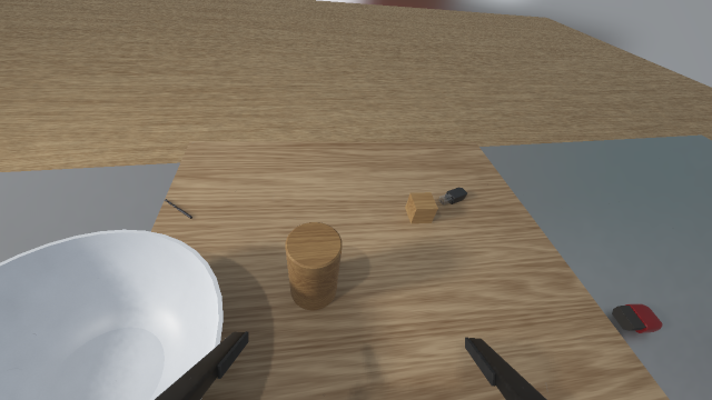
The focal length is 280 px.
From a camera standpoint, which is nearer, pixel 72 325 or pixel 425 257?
pixel 72 325

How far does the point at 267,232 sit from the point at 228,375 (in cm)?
14.5

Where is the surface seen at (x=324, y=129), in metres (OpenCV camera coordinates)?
(-0.186, -0.414, 1.661)

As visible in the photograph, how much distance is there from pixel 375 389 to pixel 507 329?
0.145 m

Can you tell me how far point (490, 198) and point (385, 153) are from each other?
0.567 feet

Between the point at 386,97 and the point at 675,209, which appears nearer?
the point at 675,209

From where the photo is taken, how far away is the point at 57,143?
4.365 feet

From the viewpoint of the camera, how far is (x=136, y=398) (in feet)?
0.689

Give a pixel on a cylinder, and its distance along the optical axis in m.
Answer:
(313, 265), 0.218 m

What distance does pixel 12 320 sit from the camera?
8.39 inches

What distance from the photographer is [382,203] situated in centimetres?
38.4

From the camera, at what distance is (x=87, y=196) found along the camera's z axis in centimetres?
34.1

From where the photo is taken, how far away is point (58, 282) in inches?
9.05

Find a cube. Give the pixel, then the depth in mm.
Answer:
(421, 208), 346 mm

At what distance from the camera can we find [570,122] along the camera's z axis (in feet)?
6.802

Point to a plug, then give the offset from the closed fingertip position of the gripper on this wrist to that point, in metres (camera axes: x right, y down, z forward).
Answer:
(453, 196), offset (0.134, -0.059, 0.283)

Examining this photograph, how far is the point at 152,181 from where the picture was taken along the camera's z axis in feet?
1.208

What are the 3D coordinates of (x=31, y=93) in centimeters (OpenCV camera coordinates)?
(-182.3, -59.7, 159.3)

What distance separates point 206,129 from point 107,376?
1546 mm

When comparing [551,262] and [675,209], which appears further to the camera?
[675,209]

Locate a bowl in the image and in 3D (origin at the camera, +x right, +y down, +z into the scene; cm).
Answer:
(105, 317), at (-21.5, 10.1, 24.3)
